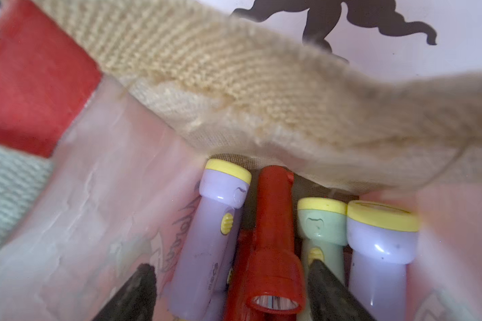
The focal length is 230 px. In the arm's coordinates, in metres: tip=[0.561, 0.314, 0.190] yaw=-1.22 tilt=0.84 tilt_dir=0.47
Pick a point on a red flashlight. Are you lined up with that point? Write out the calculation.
Red flashlight: pixel (276, 277)
Where the gripper would land if lowered straight down: (245, 260)
Offset right in the picture ≈ 0.021 m
Offset up in the picture ≈ -0.009 m
Picture right, in the arm's axes = (cos(yaw), sin(yaw)) = (cos(-1.22), sin(-1.22)) = (0.344, -0.939)
Picture up, in the arm's axes = (-sin(yaw), cos(yaw)) = (0.939, 0.344)
Move = offset right × picture right + offset up × picture up = 0.021 × (0.344, -0.939) + (-0.009) × (0.939, 0.344) = (-0.001, -0.023) m
Goal = tip + move = (0.561, 0.314) + (-0.001, -0.023) = (0.560, 0.291) m
Length of the move = √((-0.001)² + (-0.023)²) = 0.023 m
Lined up (within 0.02 m)? 0.023 ≥ 0.02, so no
